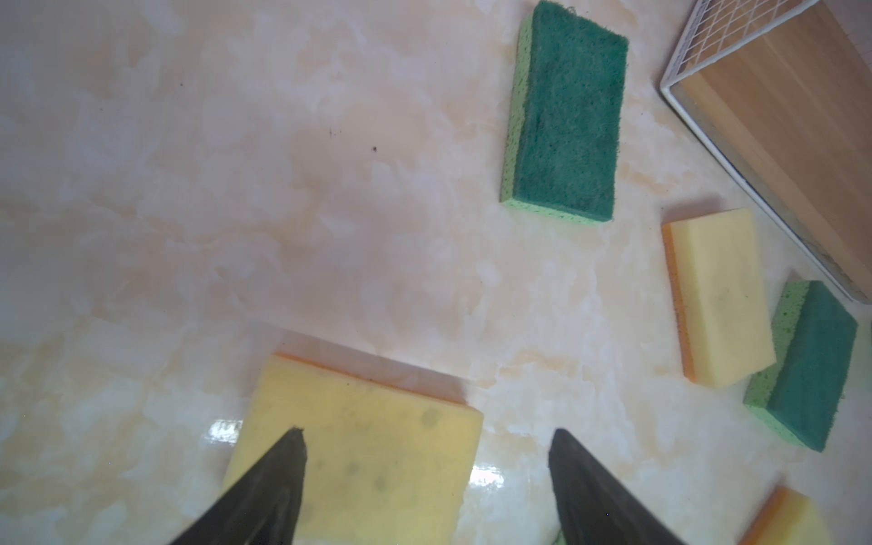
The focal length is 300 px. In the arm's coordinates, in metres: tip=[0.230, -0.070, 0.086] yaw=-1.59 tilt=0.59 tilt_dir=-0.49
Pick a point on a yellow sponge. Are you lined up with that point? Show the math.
Yellow sponge: at (392, 443)
Where the gripper would land: (385, 387)
Offset right in the image ≈ 0.004 m
Offset up in the image ≈ -0.026 m
Image right, in the arm's axes = (cos(yaw), sin(yaw)) = (cos(-1.59), sin(-1.59)) = (-0.019, -1.000)
Image up, in the arm's axes = (-sin(yaw), cos(yaw)) = (1.000, -0.019)
Move = offset right × image right + offset up × image up = 0.004 × (-0.019, -1.000) + (-0.026) × (1.000, -0.019) = (-0.026, -0.004) m
New position = tip + move = (0.230, -0.070) + (-0.026, -0.004) = (0.204, -0.074) m
Distance to move = √((-0.026)² + (-0.004)²) = 0.026 m
Lined up (within 0.02 m)? 0.026 ≥ 0.02, so no
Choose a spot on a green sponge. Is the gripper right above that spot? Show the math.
Green sponge: at (567, 95)
Where the gripper would land: (385, 387)
Offset right in the image ≈ 0.111 m
Offset up in the image ≈ 0.156 m
Image right, in the arm's axes = (cos(yaw), sin(yaw)) = (cos(-1.59), sin(-1.59)) = (-0.019, -1.000)
Image up, in the arm's axes = (-sin(yaw), cos(yaw)) = (1.000, -0.019)
Move = offset right × image right + offset up × image up = 0.111 × (-0.019, -1.000) + 0.156 × (1.000, -0.019) = (0.154, -0.114) m
New position = tip + move = (0.230, -0.070) + (0.154, -0.114) = (0.384, -0.184) m
Distance to move = √(0.154² + (-0.114)²) = 0.192 m
Lined up (within 0.02 m)? 0.192 ≥ 0.02, so no
